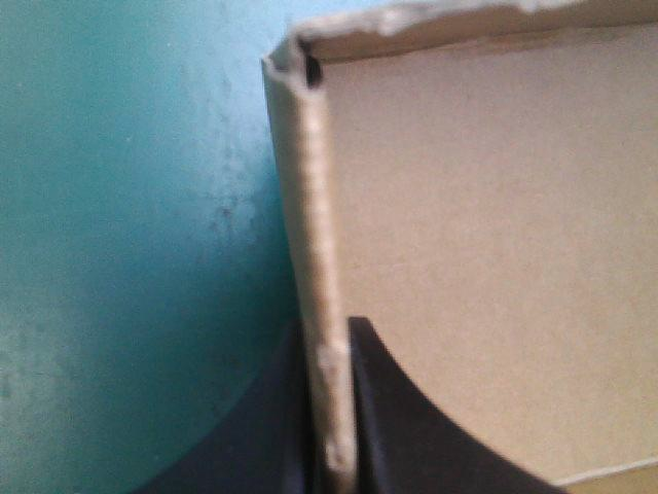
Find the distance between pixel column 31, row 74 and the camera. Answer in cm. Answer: 20.1 centimeters
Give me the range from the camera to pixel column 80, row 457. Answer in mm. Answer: 194 millimeters
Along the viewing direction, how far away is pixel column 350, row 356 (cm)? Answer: 9.6 centimeters
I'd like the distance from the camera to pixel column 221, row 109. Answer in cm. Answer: 21.3 centimeters
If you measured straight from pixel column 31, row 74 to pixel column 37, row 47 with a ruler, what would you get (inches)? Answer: 0.4 inches
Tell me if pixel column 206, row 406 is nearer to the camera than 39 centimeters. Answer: yep
